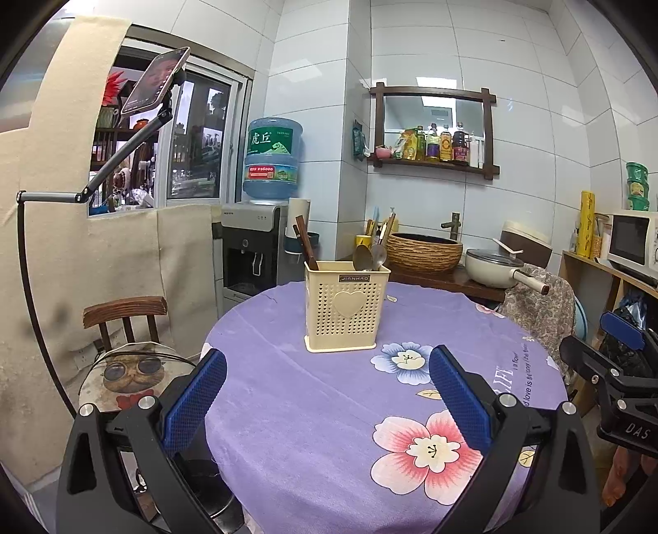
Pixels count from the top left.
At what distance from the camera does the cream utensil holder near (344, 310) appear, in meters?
about 0.430 meters
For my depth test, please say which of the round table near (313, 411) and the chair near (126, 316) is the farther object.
the chair
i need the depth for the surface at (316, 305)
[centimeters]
about 41.7 centimeters
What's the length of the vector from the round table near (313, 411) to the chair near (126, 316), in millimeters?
about 557 millimeters
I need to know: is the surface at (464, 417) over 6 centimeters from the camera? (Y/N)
Y
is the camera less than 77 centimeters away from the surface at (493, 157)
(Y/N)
N
